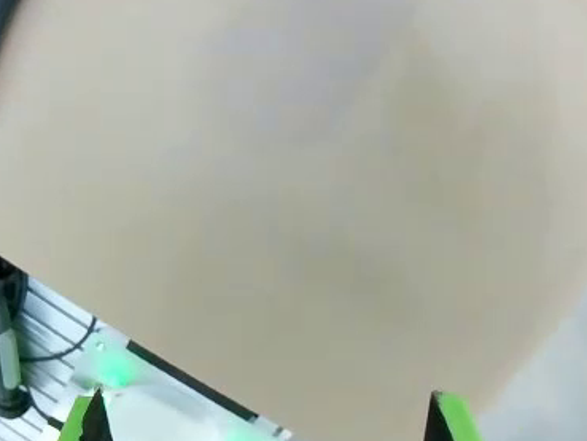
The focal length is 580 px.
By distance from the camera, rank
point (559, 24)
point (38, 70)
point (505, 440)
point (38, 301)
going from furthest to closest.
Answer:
point (505, 440), point (38, 301), point (38, 70), point (559, 24)

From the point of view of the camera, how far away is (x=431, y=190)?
0.351m

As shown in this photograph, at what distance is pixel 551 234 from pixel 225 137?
21.8cm

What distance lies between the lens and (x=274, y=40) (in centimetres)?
33.4

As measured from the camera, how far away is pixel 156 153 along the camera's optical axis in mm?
363

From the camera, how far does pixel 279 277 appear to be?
1.243 feet

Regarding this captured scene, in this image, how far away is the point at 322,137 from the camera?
13.70 inches

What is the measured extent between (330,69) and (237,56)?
0.056 meters

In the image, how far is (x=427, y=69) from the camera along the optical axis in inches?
12.95

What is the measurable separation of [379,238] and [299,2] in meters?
0.153

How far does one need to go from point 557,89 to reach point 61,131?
1.050 feet

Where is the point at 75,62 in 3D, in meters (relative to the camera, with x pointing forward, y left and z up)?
(0.349, 0.140, 0.104)

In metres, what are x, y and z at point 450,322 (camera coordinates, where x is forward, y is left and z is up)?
(0.376, -0.107, -0.068)

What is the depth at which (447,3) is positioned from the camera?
315 mm

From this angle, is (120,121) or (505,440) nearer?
(120,121)

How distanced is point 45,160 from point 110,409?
0.975 feet

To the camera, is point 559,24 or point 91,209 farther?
point 91,209

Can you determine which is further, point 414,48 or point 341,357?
point 341,357

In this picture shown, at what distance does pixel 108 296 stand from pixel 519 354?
29.5 cm

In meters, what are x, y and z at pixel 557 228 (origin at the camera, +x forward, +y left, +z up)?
(0.348, -0.171, -0.004)

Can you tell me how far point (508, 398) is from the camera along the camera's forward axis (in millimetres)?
1347

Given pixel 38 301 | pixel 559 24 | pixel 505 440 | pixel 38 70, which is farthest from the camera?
pixel 505 440

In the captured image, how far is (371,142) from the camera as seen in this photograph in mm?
346
